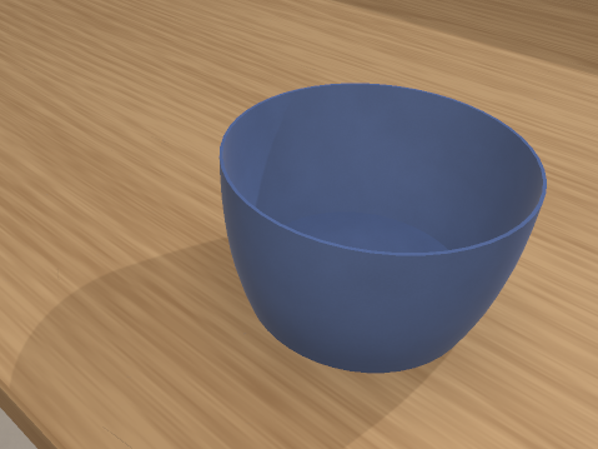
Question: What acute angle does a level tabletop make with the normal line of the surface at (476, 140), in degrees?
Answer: 2

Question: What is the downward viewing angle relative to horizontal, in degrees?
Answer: 38

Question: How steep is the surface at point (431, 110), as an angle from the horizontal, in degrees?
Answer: 89

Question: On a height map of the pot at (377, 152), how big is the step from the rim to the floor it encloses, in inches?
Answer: 3

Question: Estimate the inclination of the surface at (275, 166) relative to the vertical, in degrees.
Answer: 8

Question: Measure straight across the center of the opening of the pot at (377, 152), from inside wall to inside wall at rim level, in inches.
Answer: 5

